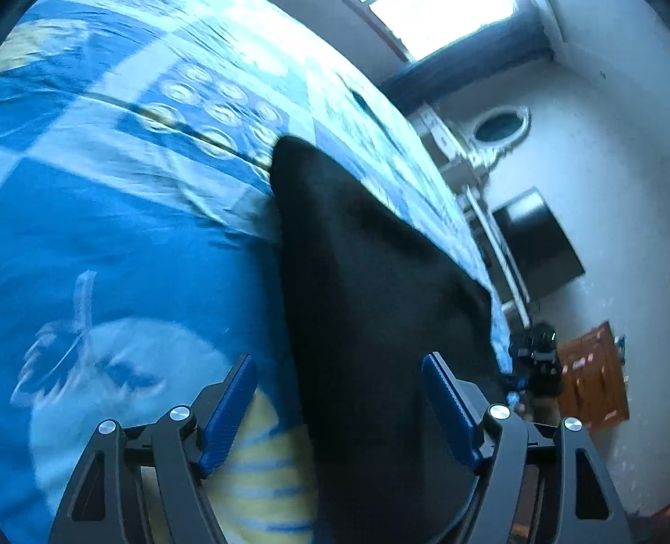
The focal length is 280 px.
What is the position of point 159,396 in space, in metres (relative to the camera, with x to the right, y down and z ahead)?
(-0.061, 0.042, 0.074)

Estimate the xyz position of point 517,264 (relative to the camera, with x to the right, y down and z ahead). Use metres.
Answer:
(1.282, -0.065, 1.657)

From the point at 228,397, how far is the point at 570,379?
1.72 m

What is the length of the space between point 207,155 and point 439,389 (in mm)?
172

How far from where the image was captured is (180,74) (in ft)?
0.52

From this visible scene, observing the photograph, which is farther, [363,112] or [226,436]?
[363,112]

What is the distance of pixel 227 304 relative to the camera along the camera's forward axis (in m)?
0.12

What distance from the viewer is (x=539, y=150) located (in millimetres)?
1887

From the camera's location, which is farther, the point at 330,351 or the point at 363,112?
the point at 363,112

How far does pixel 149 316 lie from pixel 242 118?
177 millimetres

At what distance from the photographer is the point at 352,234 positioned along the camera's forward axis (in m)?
0.16

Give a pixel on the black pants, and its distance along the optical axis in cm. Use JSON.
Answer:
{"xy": [375, 308], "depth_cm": 14.0}

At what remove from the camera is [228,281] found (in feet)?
0.39

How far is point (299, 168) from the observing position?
0.517ft

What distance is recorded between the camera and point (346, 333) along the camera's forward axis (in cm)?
12.1

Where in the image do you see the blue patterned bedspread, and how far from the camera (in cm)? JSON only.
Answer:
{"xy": [126, 235], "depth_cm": 8.9}

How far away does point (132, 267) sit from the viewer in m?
0.09

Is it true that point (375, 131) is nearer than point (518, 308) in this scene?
Yes

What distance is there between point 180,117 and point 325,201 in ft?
0.37
